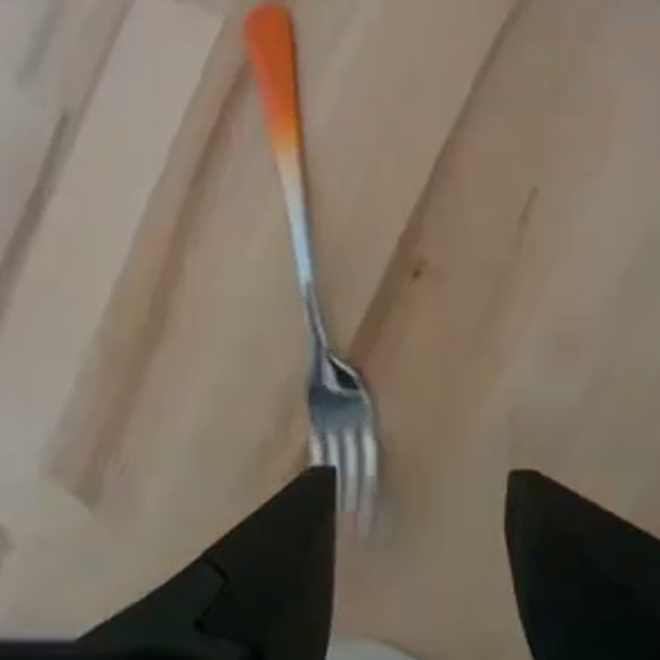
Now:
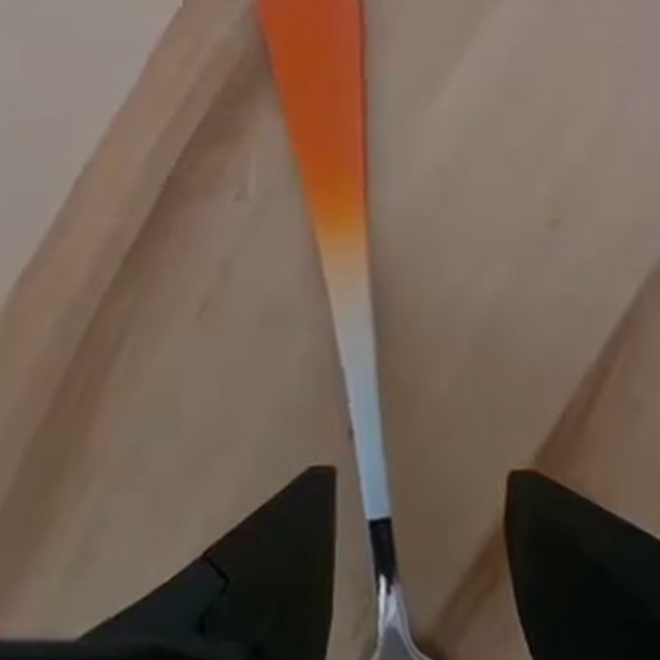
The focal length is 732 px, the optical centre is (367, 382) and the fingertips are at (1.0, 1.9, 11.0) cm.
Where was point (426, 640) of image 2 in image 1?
[345, 357]
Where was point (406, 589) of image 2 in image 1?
[332, 327]
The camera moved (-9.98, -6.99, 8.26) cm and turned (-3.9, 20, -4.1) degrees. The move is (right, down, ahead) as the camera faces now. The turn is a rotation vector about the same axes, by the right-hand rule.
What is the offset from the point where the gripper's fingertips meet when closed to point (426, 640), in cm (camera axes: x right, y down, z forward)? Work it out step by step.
Match in image 1: (345, 357)
Lens distortion: small
With the camera's turn undone = (345, 357) rotated by (3.9, -20, 4.1) degrees = (79, 291)
Parallax in y = 291 − 640 = -349 px
Pixels from centre = 291 − 382 = -91 px
Depth = (focal length × move down − pixels from centre × move ahead) ÷ parallax = (732 × (-6.99) − (-91) × 8.26) ÷ (-349) = (-5116.68 − (-751.66)) ÷ (-349) = -4365.02 ÷ (-349) = 12.5 cm
Right of the camera = (x − centre x) × depth ÷ focal length = (426 − 367) × 12.5 ÷ 732 = 1.0 cm
Down from the camera = (y − centre y) × depth ÷ focal length = (640 − 382) × 12.5 ÷ 732 = 4.4 cm
Offset = (right, down, depth) − fingertips = (1.0, 4.4, 12.5) − (1.0, 1.9, 11.0) = (0.0, 2.5, 1.5) cm
Would the fingertips close on that exact spot? no
